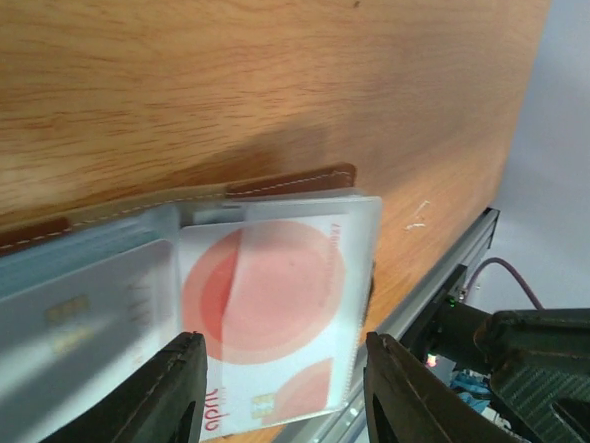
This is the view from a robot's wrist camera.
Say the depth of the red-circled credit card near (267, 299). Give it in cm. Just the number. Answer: 12.5
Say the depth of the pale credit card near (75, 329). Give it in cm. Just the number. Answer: 8.3
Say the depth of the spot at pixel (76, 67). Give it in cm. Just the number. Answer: 7.8
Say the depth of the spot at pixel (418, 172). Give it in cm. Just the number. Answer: 27.3
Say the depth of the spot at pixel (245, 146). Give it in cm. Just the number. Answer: 12.5
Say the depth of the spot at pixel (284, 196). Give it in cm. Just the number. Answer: 11.8
